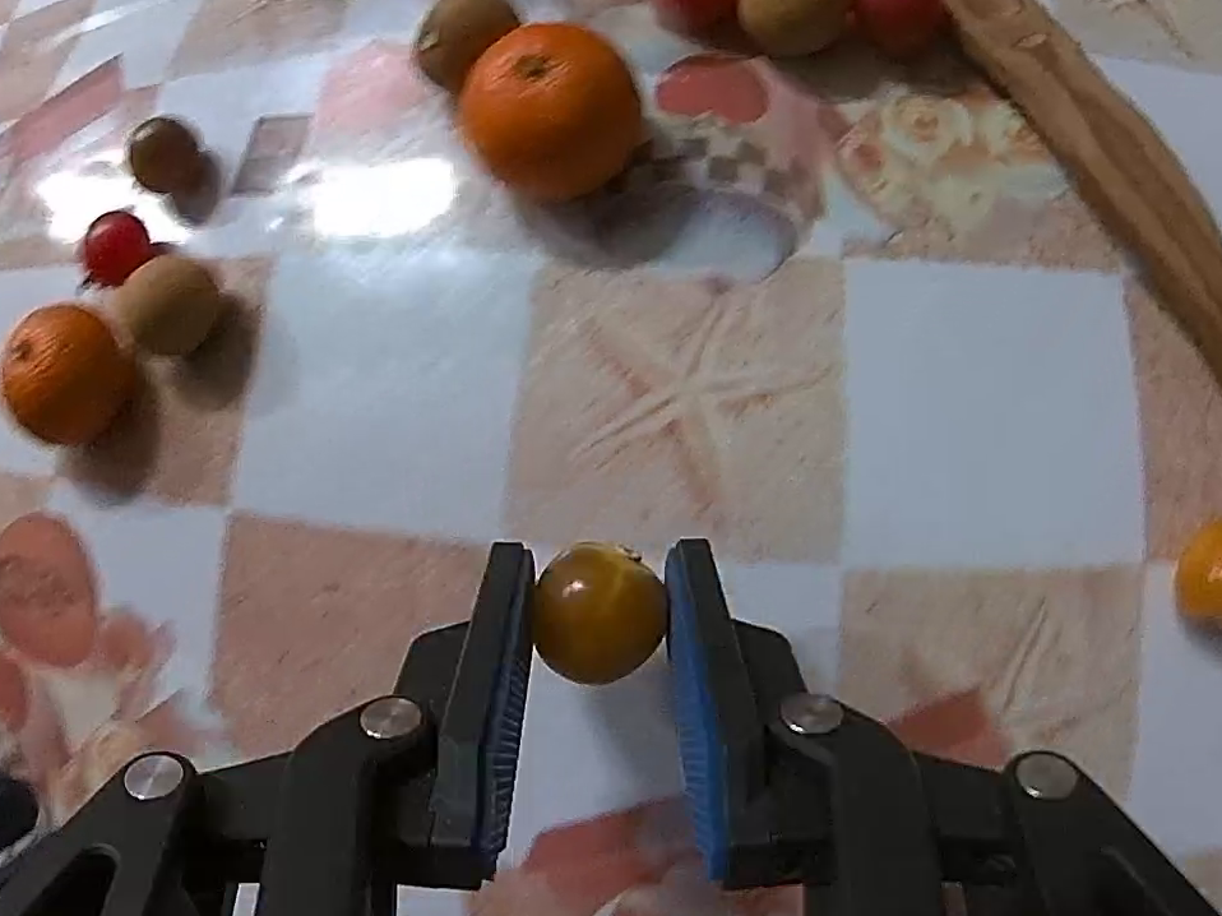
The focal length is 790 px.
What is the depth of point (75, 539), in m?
0.169
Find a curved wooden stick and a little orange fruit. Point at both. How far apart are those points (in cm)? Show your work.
Curved wooden stick: pixel (1134, 181), depth ≈ 13.9 cm
Little orange fruit: pixel (546, 107), depth ≈ 14.6 cm
Offset in the image plane ≈ 12.8 cm
Depth offset = 14.6 − 13.9 = 0.7 cm
Total distance = √(offset in the image plane² + depth offset²) = √(12.8² + 0.7²) = 12.8 cm
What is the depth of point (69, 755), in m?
0.151
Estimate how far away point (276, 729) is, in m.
0.146
